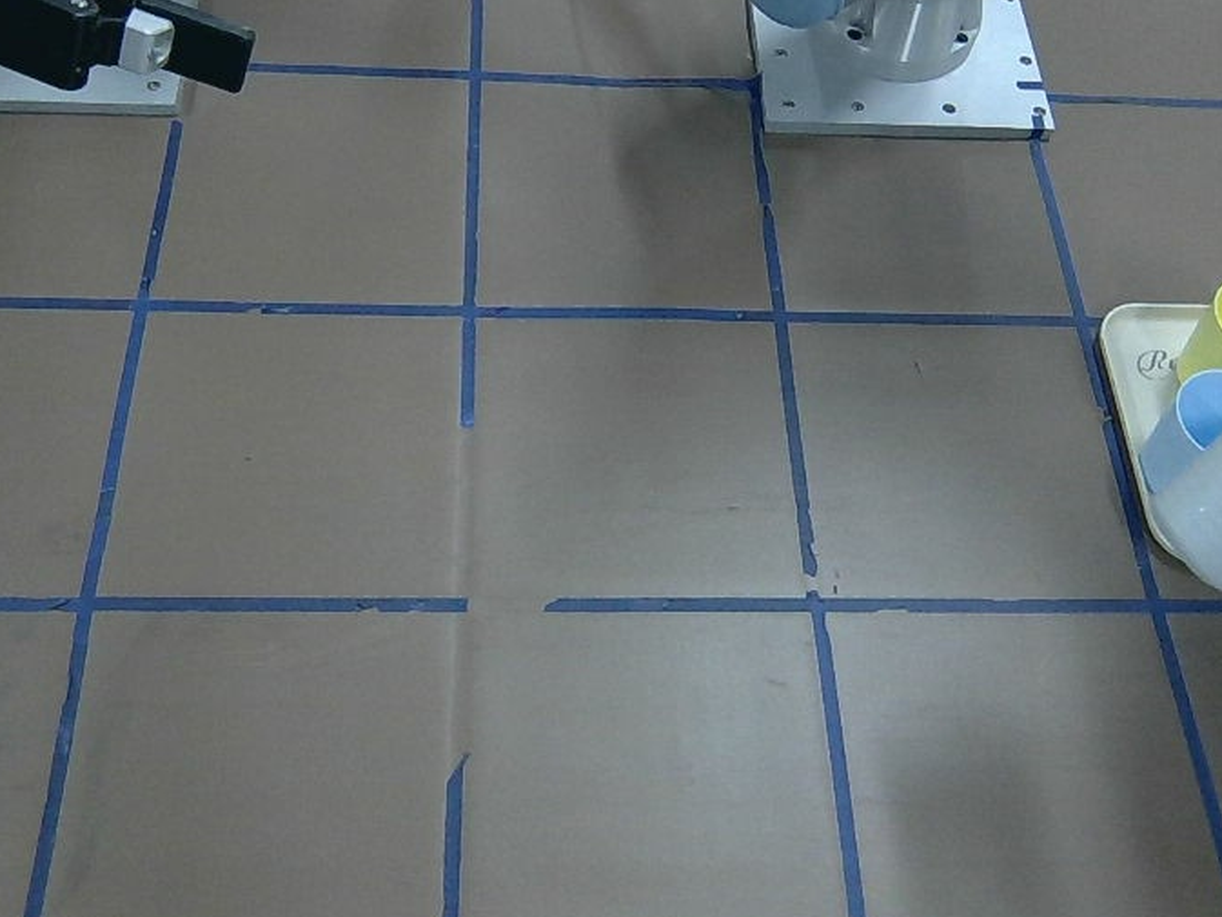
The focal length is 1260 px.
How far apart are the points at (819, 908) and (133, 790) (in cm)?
42.6
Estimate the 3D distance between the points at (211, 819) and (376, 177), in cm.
51.4
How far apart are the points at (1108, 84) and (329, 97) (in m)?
0.68
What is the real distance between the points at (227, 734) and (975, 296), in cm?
64.4
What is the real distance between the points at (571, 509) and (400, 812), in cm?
23.6
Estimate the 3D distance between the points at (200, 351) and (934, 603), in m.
0.56
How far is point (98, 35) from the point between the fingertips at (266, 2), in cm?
8.0
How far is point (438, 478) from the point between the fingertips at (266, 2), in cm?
48.1
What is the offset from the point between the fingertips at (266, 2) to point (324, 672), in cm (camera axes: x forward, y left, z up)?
37.0, 5.0, -31.7
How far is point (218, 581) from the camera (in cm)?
85.2
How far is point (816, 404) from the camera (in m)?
0.94
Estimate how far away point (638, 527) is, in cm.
88.4
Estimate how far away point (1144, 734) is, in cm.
83.0
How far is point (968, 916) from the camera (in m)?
0.77
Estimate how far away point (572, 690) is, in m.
0.83
